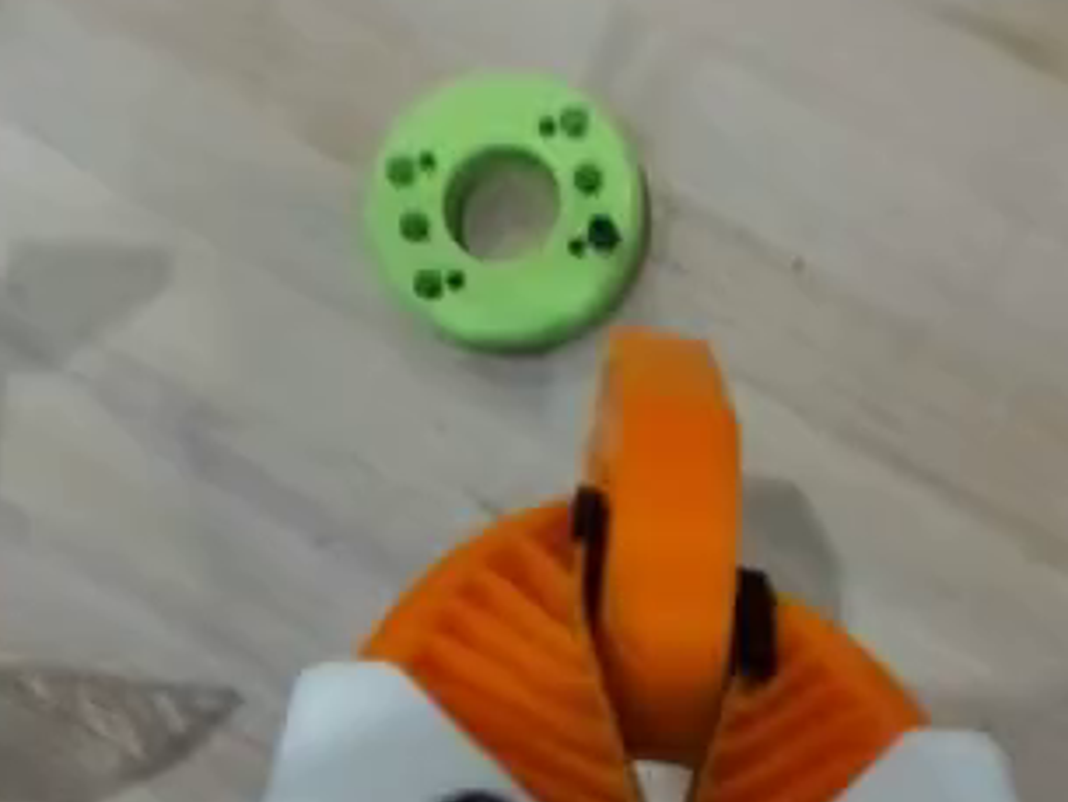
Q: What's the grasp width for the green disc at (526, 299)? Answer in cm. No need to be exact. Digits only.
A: 9
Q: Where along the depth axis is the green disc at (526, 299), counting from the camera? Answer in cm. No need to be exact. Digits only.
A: 40
